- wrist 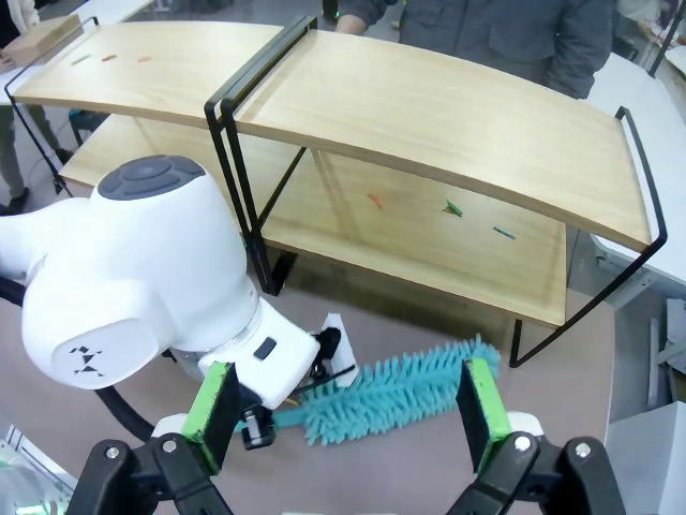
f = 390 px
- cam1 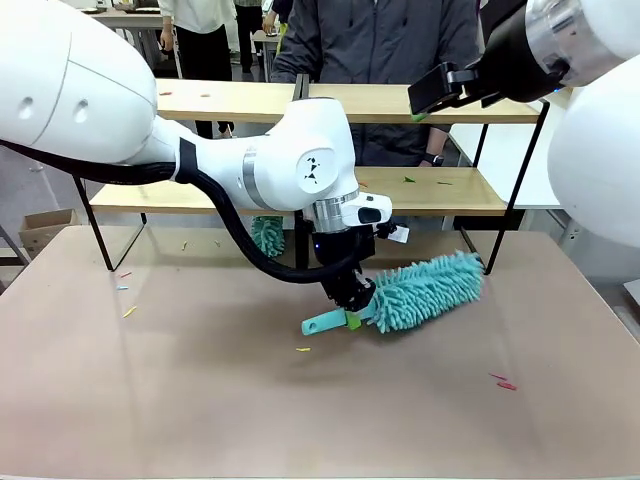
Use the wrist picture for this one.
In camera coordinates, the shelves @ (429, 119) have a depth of 32 centimeters.
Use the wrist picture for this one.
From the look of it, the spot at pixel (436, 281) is 45 centimeters from the camera.
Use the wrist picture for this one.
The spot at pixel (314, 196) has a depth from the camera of 51 centimeters.
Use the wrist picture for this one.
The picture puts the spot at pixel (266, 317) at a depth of 30 centimeters.
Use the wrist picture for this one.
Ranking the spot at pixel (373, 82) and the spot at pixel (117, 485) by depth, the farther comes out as the spot at pixel (373, 82).
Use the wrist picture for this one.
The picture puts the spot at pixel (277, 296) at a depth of 61 centimeters.
